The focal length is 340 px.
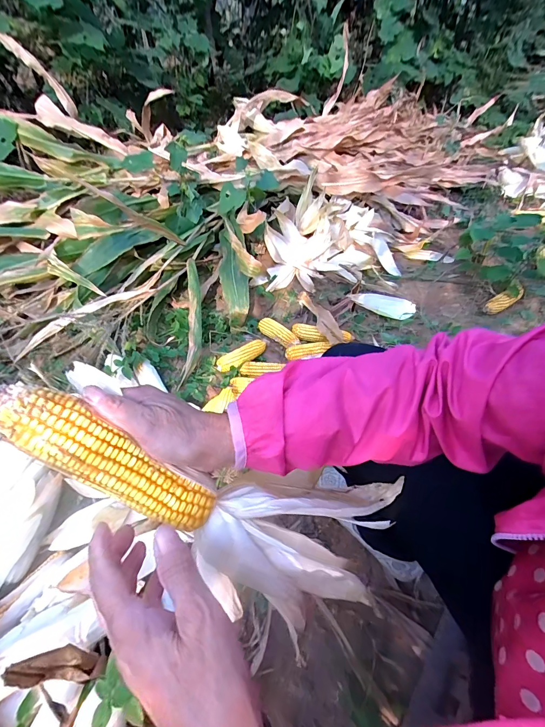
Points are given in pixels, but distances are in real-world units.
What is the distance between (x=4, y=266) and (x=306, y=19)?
211.1cm

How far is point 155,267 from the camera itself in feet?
3.684

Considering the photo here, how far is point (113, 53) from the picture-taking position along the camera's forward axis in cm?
180.7

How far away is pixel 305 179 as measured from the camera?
4.366 ft

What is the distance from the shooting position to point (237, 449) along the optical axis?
269 millimetres

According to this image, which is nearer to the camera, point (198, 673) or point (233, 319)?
point (198, 673)

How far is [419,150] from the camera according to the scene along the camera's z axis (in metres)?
1.735

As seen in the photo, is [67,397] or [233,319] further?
[233,319]

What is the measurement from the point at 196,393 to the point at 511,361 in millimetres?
729

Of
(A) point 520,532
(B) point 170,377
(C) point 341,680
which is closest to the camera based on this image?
(A) point 520,532

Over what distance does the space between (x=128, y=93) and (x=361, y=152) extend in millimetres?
1381

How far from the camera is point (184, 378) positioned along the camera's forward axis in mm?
898

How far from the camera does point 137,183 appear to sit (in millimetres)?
1379

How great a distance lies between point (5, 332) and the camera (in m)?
1.003

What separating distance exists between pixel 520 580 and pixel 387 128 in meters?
2.078

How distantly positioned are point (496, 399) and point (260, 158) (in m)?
1.404

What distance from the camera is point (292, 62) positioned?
193.9 centimetres

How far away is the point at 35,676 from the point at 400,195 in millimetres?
1689

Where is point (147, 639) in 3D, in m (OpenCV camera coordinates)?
(-0.067, 0.149, 0.181)

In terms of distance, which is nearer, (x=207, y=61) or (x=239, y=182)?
(x=239, y=182)

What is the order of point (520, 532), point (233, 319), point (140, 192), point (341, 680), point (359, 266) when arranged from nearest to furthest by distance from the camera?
point (520, 532) < point (341, 680) < point (233, 319) < point (359, 266) < point (140, 192)

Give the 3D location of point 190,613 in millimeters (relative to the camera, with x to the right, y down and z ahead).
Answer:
(-45, 139, 186)

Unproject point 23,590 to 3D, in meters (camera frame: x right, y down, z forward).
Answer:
(-0.427, 0.390, 0.576)
